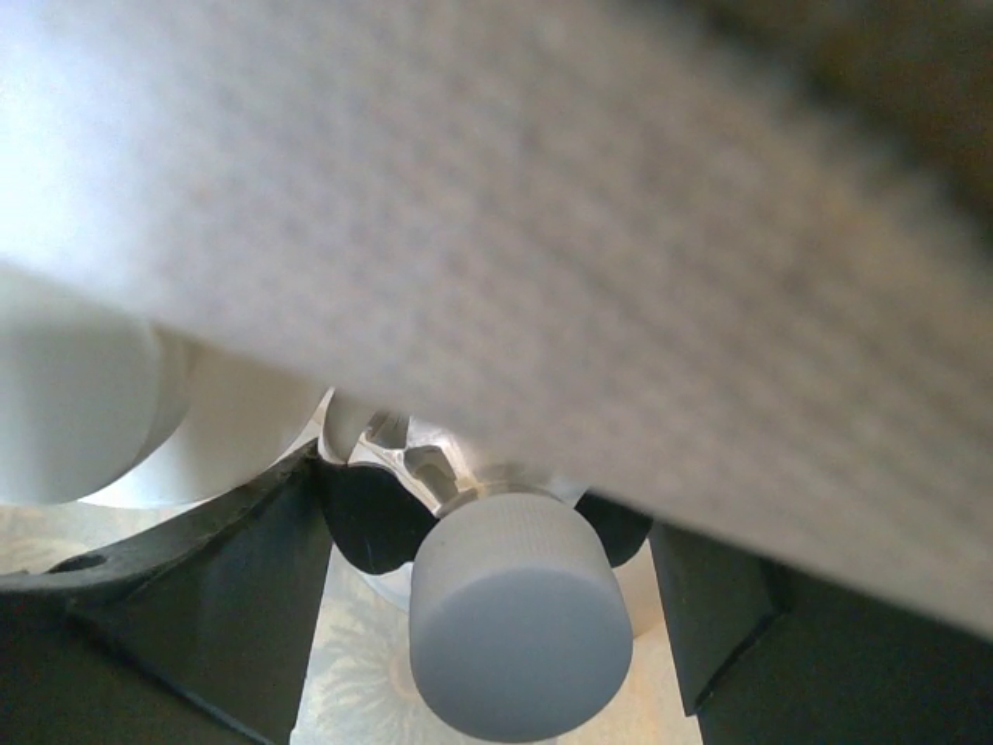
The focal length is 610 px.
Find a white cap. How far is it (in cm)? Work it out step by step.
Position in the image: (522, 640)
Edges: (410, 617), (627, 617)
Size in pixels = 627 - 410 = 217 px
Actual size ≈ 2.8 cm
Depth = focal length · actual size / size in pixels = 610 · 2.8 / 217 = 7.9 cm
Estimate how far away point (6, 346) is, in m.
0.072
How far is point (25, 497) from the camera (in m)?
0.077
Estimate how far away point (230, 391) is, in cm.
9.5
